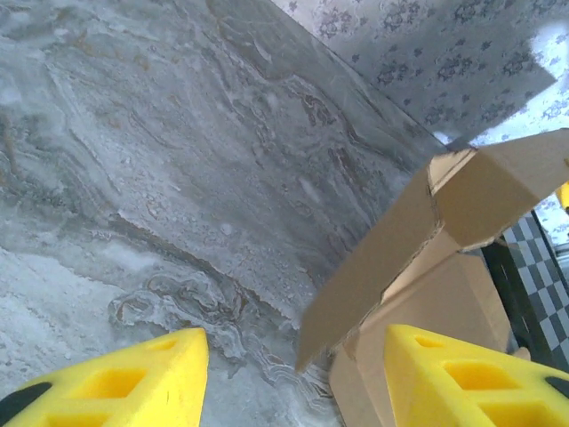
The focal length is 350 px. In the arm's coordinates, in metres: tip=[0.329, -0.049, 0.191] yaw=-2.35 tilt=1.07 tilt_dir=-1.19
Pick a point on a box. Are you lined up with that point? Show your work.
Box: pixel (471, 193)
Going straight down, the gripper lands at: (129, 374)
Error right in the picture ≈ 0.138 m
Error up in the picture ≈ 0.098 m
Picture right, in the arm's axes = (cos(yaw), sin(yaw)) = (cos(-2.35), sin(-2.35)) = (-0.703, -0.711)
Picture up, in the arm's axes = (-sin(yaw), cos(yaw)) = (0.711, -0.703)
Move = error right × picture right + error up × picture up = 0.138 × (-0.703, -0.711) + 0.098 × (0.711, -0.703) = (-0.027, -0.167) m
Goal = tip + move = (0.329, -0.049) + (-0.027, -0.167) = (0.302, -0.216) m
Length of the move = √((-0.027)² + (-0.167)²) = 0.169 m
Lined up (within 0.02 m)? 0.169 ≥ 0.02, so no
